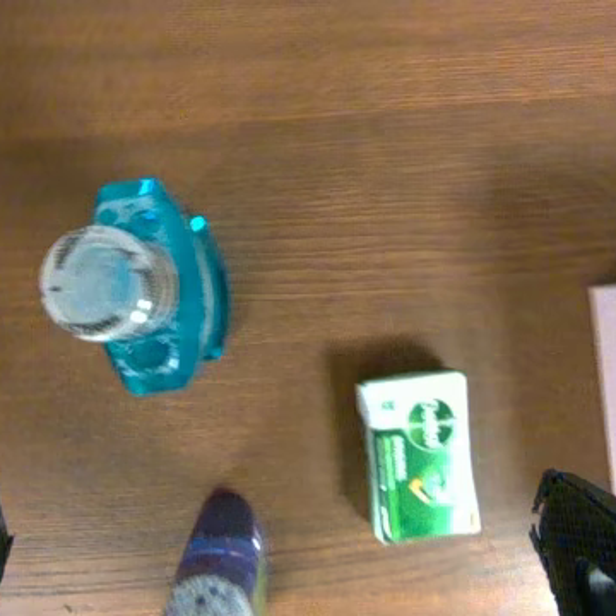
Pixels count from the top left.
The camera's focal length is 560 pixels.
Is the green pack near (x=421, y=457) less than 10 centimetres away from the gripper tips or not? no
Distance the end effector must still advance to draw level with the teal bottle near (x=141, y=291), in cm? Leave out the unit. 6.3
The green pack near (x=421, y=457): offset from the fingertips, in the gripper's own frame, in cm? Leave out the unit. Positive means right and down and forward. [7.7, 12.8, 15.9]
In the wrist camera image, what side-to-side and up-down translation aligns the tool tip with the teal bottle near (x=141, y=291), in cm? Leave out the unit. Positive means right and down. [-3.5, -1.2]
